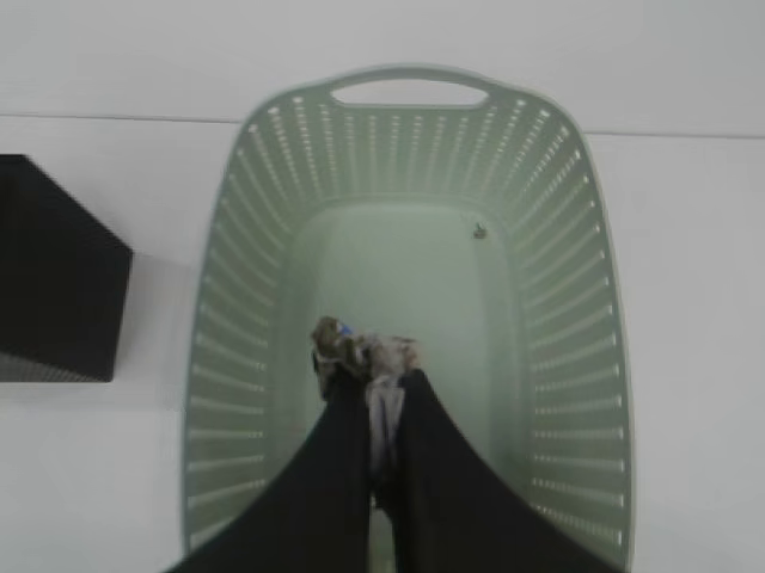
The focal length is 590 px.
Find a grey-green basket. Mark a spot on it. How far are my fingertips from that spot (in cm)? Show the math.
Where the fingertips would meet: pixel (379, 386), depth ~ 12.1 cm
Grey-green basket: pixel (240, 275), depth ~ 25.4 cm
Ahead = object depth - fingertip depth = 25.4 - 12.1 = 13.3 cm
Right of the fingertips ~ -6.1 cm
Down from the fingertips ~ -2.0 cm
Total distance = sqrt(ahead**2 + right**2 + down**2) = sqrt(13.3**2 + (-6.1)**2 + (-2.0)**2) = 14.8 cm
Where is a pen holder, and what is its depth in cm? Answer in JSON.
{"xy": [54, 275], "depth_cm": 23.3}
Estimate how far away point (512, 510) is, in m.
0.071
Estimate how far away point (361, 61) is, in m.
0.352
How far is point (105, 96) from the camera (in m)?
0.344
